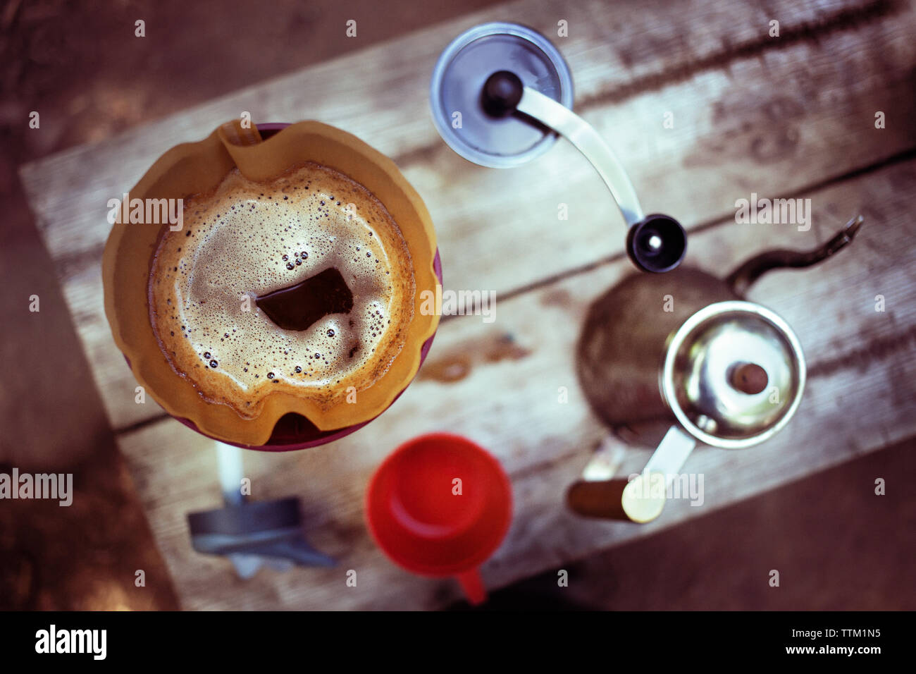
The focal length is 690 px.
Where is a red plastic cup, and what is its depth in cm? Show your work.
Location: (439, 508)
Edges: (409, 440), (483, 600)
Size in pixels = √((483 − 409)² + (600 − 440)²) = 176 px
Actual size ≈ 11.8 cm
Distance = focal length × actual size ÷ size in pixels = 690 × 11.8 ÷ 176 = 46.3 cm
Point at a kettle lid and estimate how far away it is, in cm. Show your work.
Location: (733, 374)
Edges: (713, 444), (754, 304)
Size in pixels = √((754 − 713)² + (444 − 304)²) = 146 px
Actual size ≈ 7.7 cm
Distance = focal length × actual size ÷ size in pixels = 690 × 7.7 ÷ 146 = 36.4 cm
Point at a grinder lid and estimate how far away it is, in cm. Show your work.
Location: (472, 79)
Edges: (472, 159), (519, 26)
Size in pixels = √((519 − 472)² + (159 − 26)²) = 141 px
Actual size ≈ 9.0 cm
Distance = focal length × actual size ÷ size in pixels = 690 × 9.0 ÷ 141 = 44.0 cm
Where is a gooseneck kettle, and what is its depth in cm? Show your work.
Location: (688, 371)
Edges: (570, 505), (858, 216)
Size in pixels = √((858 − 570)² + (505 − 216)²) = 408 px
Actual size ≈ 21.8 cm
Distance = focal length × actual size ÷ size in pixels = 690 × 21.8 ÷ 408 = 36.9 cm
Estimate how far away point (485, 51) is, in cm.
44.0
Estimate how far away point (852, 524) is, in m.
0.580
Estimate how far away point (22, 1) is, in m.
0.558
